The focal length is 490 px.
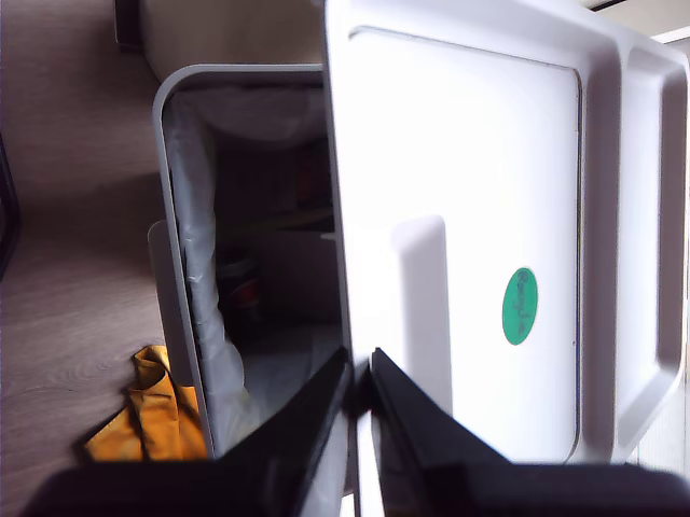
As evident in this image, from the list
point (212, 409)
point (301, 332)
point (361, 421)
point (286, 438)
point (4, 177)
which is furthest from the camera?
point (4, 177)

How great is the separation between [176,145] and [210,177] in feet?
0.090

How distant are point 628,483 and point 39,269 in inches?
35.91

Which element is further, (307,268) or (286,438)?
(307,268)

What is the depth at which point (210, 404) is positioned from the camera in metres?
0.268

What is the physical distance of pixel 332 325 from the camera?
458 millimetres

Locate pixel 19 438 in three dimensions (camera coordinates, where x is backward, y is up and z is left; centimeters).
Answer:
(-81.9, -30.2, 55.3)

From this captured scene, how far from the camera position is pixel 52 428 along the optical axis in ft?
2.747

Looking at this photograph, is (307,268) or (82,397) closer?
(307,268)

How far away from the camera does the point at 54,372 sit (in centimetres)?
82.5

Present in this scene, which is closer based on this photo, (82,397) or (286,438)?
(286,438)

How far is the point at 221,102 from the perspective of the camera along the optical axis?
264 mm

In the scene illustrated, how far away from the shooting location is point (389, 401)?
98 mm

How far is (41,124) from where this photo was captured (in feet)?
2.522

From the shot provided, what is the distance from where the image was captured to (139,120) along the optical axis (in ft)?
2.708

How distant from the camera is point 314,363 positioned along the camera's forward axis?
0.370 meters

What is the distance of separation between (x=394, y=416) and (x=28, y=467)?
981 millimetres

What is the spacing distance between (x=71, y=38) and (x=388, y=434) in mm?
894

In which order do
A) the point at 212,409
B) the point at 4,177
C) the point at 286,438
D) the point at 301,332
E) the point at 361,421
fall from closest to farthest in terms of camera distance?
the point at 286,438 → the point at 361,421 → the point at 212,409 → the point at 301,332 → the point at 4,177

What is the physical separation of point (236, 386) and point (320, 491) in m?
0.208

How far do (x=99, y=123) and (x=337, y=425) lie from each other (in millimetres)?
849

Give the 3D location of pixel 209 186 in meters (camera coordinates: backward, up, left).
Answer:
(-0.265, 0.039, 0.076)

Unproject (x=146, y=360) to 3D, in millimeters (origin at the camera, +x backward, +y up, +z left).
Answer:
(-869, -180, 362)
